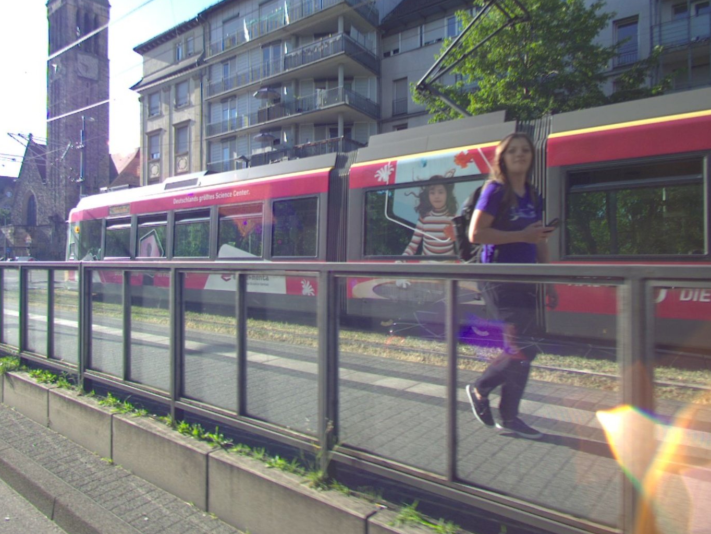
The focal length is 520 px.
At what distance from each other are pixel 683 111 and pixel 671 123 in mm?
195

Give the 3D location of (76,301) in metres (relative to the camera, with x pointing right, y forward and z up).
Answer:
(-9.16, 16.24, -1.11)

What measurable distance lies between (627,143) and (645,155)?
0.26m

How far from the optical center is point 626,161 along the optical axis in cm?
688

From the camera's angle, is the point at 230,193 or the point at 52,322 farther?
the point at 230,193

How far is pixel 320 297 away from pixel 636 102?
572cm

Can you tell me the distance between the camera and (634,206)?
22.8 feet

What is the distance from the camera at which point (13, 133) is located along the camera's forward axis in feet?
72.9

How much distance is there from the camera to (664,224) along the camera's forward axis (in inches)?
263

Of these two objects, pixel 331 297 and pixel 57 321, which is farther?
pixel 331 297

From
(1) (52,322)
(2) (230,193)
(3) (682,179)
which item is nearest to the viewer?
(1) (52,322)

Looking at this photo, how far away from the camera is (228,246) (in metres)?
13.4

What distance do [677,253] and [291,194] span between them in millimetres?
9141

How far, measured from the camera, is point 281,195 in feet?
34.4

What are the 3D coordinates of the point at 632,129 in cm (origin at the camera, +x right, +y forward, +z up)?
(343, 687, 168)

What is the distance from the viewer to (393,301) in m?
8.83

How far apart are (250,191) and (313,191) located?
179cm

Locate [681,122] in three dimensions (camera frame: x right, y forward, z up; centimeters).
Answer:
(382, 657, 167)

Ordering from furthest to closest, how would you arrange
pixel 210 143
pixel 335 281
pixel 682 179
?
1. pixel 210 143
2. pixel 335 281
3. pixel 682 179

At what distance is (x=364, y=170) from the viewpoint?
30.6ft

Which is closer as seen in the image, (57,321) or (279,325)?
(57,321)

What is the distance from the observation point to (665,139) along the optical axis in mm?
6663

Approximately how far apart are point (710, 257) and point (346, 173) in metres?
8.25
